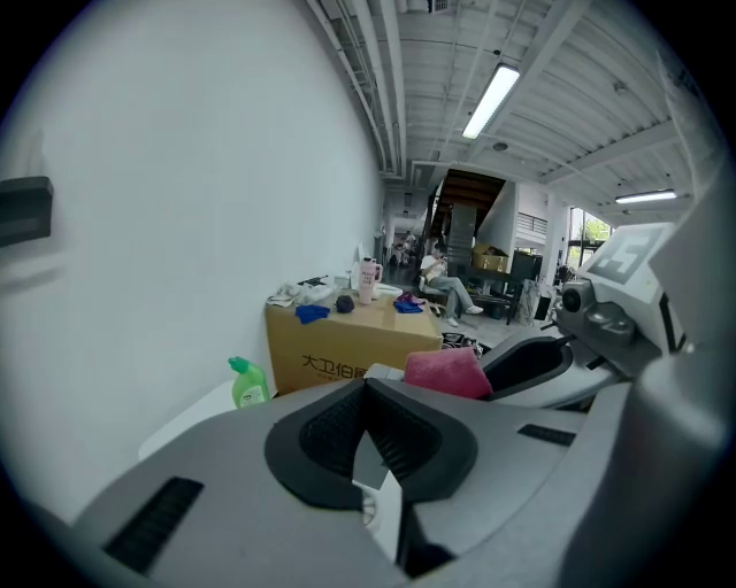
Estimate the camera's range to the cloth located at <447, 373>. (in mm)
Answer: 103 millimeters.
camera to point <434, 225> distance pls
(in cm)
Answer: 368.1 centimeters.
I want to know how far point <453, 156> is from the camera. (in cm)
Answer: 225.3 centimeters.
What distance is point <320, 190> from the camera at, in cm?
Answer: 104.1 centimeters.
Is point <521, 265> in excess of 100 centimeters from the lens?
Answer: Yes.
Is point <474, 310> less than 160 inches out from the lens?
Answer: Yes.
